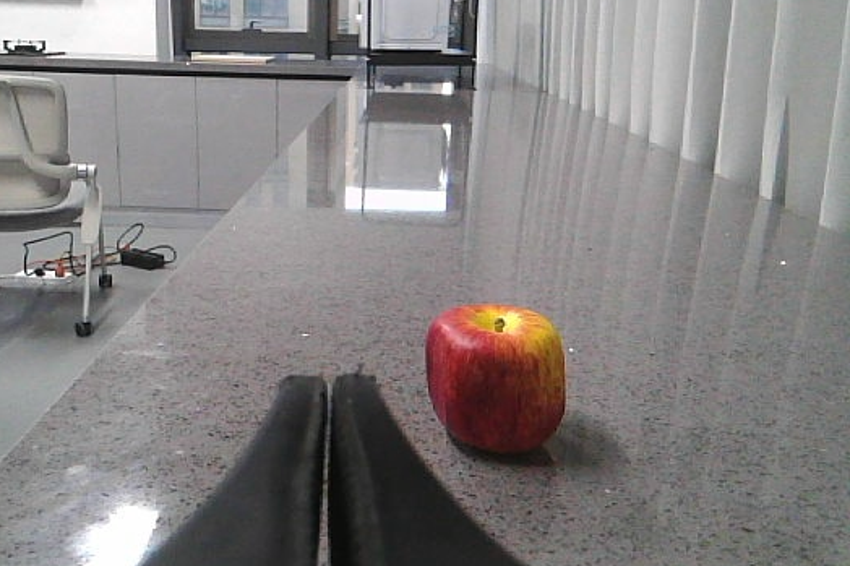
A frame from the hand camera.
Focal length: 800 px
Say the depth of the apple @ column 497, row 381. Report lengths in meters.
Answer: It's 0.375 meters away.
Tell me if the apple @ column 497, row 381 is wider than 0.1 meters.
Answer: no
